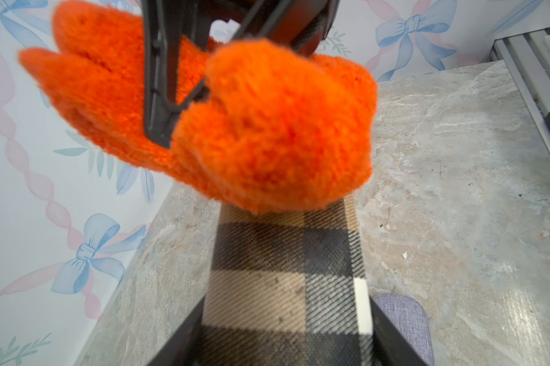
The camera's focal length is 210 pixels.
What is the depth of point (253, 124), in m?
0.05
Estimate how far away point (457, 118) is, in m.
0.38
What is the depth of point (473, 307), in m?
0.24
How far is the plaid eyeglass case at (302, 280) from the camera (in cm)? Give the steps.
Physical size: about 5.5 cm
Endpoints: (208, 280), (365, 280)
Size in pixels = 365 - 208 = 157 px
Distance from the camera = focal length * physical size / size in pixels = 210 * 5.5 / 157 = 7.4 cm
